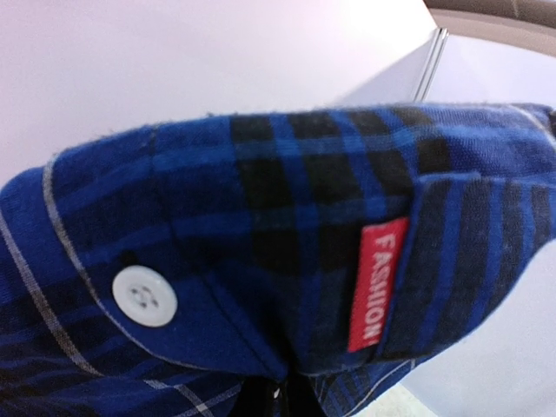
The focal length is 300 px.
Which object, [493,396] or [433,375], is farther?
[433,375]

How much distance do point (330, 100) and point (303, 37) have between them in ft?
0.493

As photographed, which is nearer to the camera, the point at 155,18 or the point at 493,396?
the point at 155,18

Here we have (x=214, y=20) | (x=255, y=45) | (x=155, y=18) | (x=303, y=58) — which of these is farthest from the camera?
(x=303, y=58)

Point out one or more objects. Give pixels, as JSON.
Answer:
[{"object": "plaid shirt", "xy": [261, 234]}, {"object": "white button", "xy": [144, 296]}, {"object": "red label", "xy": [373, 282]}]

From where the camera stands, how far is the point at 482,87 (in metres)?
0.622

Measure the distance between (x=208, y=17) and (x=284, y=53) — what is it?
0.509 feet

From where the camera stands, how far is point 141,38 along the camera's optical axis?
34.6 cm

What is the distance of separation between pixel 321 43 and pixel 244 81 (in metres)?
0.181

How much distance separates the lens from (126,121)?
0.389 m

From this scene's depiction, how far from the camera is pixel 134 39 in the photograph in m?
0.341

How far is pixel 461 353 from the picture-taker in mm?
564

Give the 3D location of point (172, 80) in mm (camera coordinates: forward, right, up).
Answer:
(402, -156, 186)

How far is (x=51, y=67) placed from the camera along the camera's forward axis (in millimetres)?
291

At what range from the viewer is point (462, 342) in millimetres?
569

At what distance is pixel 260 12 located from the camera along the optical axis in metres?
0.422

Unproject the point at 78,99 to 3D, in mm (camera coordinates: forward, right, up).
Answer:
(334, -276, 146)

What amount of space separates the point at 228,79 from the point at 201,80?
0.049 metres
